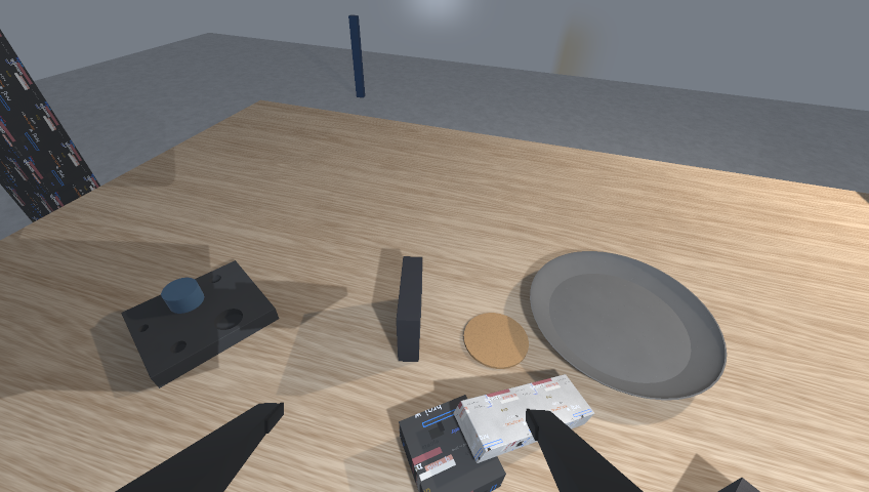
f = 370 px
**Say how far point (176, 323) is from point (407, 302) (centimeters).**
30

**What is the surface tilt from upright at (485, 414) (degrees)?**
73

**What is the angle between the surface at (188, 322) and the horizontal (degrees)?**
0

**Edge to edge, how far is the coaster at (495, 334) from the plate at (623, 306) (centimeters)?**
2

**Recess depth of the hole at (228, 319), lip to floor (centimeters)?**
1

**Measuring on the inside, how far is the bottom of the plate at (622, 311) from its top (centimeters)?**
2

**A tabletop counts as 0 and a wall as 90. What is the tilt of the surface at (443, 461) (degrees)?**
0

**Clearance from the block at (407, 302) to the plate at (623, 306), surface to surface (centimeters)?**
15

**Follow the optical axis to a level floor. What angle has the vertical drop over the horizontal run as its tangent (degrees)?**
41

